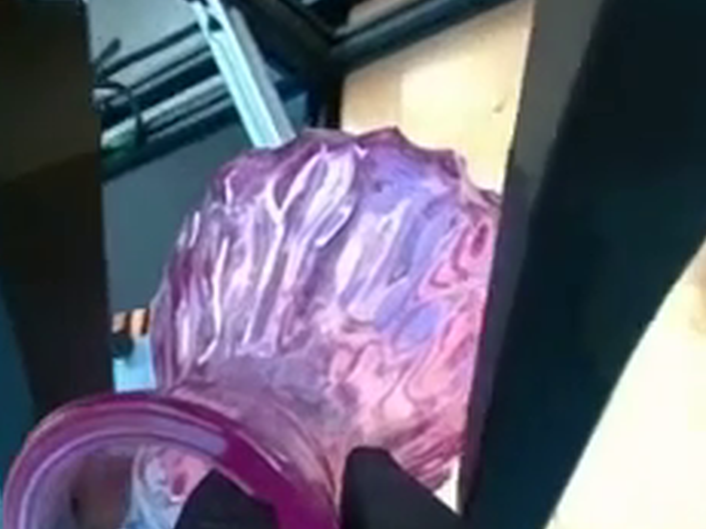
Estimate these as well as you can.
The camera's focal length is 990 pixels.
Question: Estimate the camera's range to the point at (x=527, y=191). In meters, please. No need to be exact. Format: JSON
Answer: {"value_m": 0.09}

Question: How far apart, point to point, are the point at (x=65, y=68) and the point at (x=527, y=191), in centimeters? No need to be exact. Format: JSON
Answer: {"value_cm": 5}

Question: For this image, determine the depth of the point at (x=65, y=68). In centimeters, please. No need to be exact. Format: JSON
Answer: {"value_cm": 10}

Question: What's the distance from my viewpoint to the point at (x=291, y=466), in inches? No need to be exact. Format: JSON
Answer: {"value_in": 4}

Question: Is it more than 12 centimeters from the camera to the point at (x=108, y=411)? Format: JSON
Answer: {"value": false}

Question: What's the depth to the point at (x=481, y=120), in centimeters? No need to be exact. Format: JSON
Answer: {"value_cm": 58}

